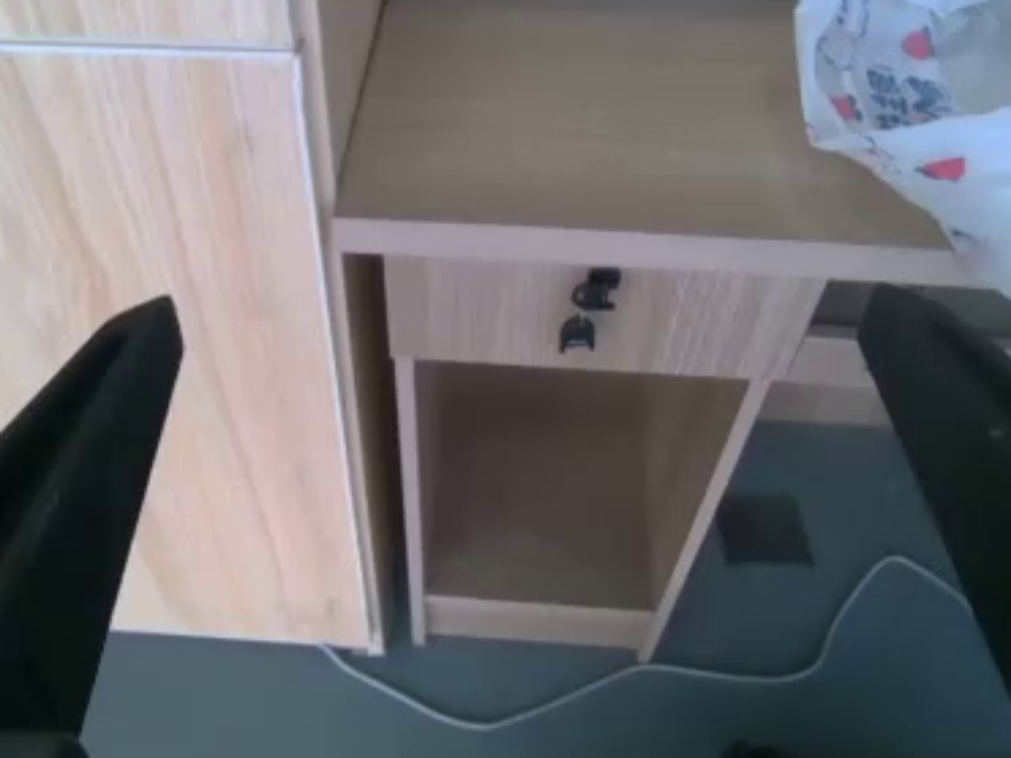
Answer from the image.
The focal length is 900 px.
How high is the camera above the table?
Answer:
It's 0.381 m up.
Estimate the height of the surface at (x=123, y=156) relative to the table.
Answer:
Its height is 0.042 m.
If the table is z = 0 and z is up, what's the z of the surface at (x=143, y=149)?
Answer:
It's 0.047 m up.
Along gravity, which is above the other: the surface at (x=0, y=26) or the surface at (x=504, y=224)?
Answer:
The surface at (x=0, y=26) is higher.
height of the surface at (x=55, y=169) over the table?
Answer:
It's 0.029 m up.
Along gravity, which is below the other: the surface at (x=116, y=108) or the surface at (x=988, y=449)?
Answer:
The surface at (x=116, y=108) is lower.
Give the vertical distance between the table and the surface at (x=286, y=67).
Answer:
It's 0.102 m up.
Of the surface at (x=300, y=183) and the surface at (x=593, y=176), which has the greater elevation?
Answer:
The surface at (x=300, y=183) is higher.
